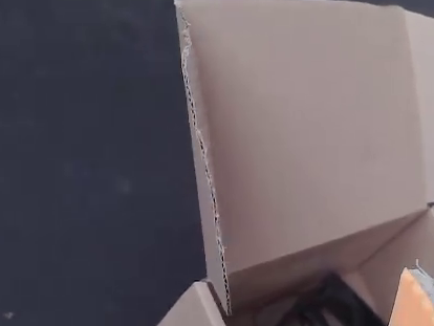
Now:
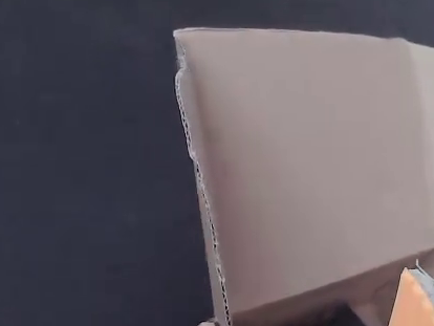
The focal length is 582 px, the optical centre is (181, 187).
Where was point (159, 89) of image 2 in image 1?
[156, 65]
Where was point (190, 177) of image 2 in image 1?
[185, 148]
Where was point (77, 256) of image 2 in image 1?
[74, 222]
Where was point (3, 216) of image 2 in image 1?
[3, 183]
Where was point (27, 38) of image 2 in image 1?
[29, 16]
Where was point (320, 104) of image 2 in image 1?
[308, 71]
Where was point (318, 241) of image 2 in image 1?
[306, 202]
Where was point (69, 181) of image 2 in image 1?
[68, 151]
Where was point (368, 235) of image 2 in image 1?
[356, 199]
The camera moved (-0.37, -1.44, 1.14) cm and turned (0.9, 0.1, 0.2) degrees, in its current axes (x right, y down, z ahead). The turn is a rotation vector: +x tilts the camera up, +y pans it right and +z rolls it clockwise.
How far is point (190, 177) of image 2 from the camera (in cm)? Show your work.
Match in image 1: (185, 148)
Lens distortion: small
Corrected for the turn = (185, 148) rotated by (-0.9, -0.1, -0.2) degrees = (184, 157)
Shift in y = 157 - 177 = -20 px
Pixels from centre = 157 - 187 = -30 px
Depth = (focal length * move down - pixels from centre * move ahead) / shift = (582 * (-1.44) - (-30) * 1.14) / (-20) = (-838.08 - (-34.2)) / (-20) = -803.88 / (-20) = 40.2 cm
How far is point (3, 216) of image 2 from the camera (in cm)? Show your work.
Match in image 1: (3, 183)
Lens distortion: too large to triangulate
Depth by eye ≈ 34.0 cm
